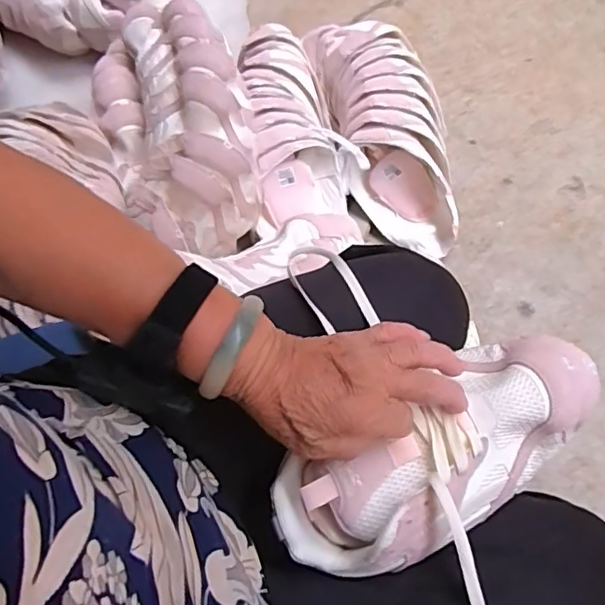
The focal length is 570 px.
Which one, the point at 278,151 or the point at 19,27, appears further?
the point at 19,27

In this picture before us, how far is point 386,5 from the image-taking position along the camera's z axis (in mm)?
1078

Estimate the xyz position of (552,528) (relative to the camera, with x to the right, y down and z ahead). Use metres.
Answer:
(0.175, 0.157, 0.389)

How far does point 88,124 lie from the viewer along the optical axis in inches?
29.59

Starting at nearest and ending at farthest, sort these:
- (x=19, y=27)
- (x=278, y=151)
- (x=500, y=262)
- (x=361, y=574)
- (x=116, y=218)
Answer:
(x=116, y=218), (x=361, y=574), (x=278, y=151), (x=500, y=262), (x=19, y=27)

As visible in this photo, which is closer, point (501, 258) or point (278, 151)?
point (278, 151)

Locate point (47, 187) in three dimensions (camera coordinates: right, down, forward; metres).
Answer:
(-0.134, -0.061, 0.306)

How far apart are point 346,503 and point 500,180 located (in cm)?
71.6

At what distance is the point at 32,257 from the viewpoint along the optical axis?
0.297 metres

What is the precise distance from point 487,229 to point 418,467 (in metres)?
0.607

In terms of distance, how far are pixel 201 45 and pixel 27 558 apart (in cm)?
60.9

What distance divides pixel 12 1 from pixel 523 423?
1.068 meters

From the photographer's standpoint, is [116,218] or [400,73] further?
[400,73]

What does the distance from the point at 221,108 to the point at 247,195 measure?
10.7 centimetres

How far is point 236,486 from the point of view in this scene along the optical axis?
433 mm

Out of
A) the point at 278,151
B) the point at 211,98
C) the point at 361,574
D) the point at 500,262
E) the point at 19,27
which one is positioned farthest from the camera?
the point at 19,27

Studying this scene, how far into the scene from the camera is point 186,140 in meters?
0.663

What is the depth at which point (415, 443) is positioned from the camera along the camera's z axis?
372mm

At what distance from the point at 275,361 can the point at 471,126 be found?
0.772m

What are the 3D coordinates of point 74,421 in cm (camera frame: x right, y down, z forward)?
(-13.4, 7.0, 35.0)

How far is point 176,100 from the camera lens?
690mm

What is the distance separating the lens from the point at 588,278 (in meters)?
0.837

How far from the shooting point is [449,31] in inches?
41.33
